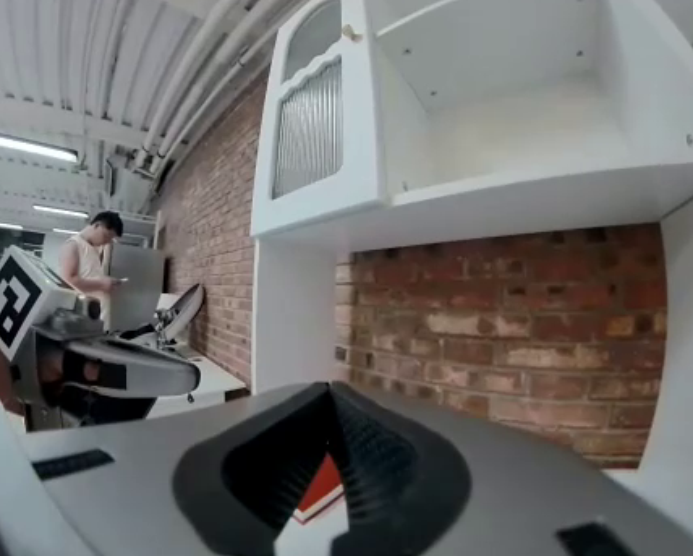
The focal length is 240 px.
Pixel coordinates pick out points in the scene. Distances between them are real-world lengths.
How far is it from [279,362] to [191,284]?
1432mm

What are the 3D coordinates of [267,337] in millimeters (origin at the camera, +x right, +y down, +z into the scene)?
(-158, 124, 476)

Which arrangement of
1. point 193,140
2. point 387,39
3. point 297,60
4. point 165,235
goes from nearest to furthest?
point 387,39 → point 297,60 → point 193,140 → point 165,235

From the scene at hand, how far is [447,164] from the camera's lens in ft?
1.555

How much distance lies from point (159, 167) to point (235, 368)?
98.10 inches

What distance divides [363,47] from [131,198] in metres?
4.350

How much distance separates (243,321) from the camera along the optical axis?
3.502ft

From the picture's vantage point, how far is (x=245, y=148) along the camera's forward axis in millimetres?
1186

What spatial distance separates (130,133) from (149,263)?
1.609 m

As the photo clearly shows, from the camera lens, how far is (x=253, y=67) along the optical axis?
1.167m

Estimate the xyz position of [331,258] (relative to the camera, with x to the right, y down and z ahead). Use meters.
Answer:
(-0.040, -0.051, 0.635)

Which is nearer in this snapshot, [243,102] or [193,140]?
[243,102]

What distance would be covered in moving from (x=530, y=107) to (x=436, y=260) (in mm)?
382

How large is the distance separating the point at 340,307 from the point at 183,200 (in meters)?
2.030

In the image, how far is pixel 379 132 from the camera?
291mm

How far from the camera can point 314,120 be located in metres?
0.374

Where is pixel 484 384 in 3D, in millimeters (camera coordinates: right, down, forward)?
(293, 227, 466)

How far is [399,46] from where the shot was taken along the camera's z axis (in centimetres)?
32.0

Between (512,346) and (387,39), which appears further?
(512,346)

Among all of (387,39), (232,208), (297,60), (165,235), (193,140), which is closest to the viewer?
(387,39)

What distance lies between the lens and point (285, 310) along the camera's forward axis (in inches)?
20.25

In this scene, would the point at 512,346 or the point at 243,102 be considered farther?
the point at 243,102

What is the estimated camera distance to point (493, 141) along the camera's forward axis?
0.414m
